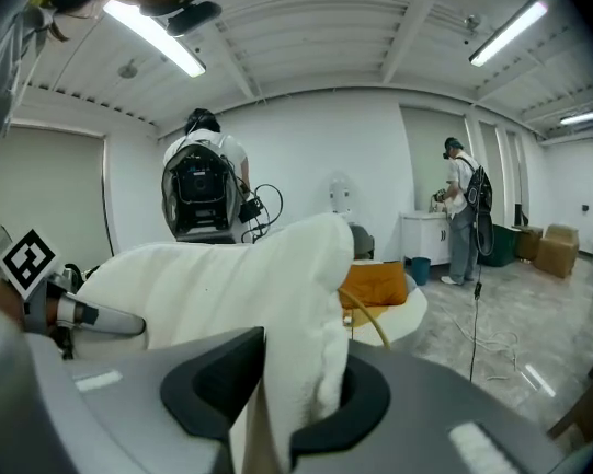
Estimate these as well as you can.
The spot at pixel <332, 196> appears at a camera distance of 2.0 m.
The depth of the spot at pixel <158, 208> is 2.3 m.
The estimated depth of the spot at pixel <321, 209> from the camera is 2.2 m.
In the comparison between the spot at pixel <415, 304> and the spot at pixel <174, 112>, the closer to the camera is the spot at pixel <415, 304>.
The actual distance between the spot at pixel <415, 304> and the spot at pixel <315, 200> is close to 1.7 m.
